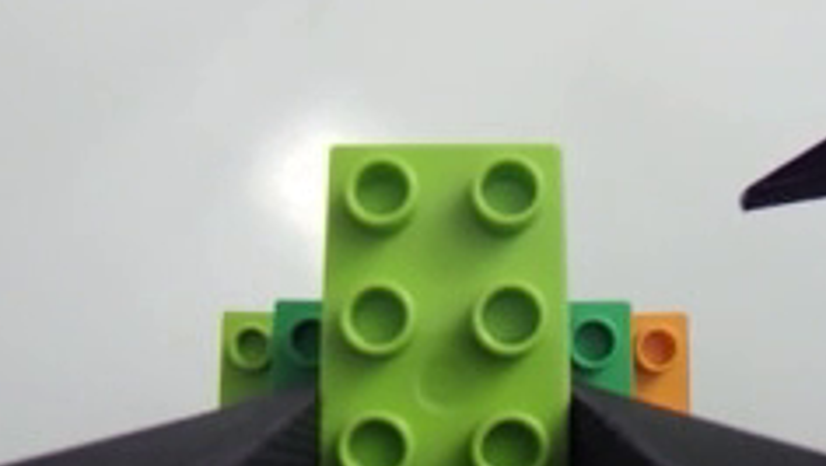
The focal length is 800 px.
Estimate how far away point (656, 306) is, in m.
0.380
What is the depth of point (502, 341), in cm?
9.5
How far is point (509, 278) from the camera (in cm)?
9.7
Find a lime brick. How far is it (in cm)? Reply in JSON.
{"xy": [442, 380], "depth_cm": 9.4}
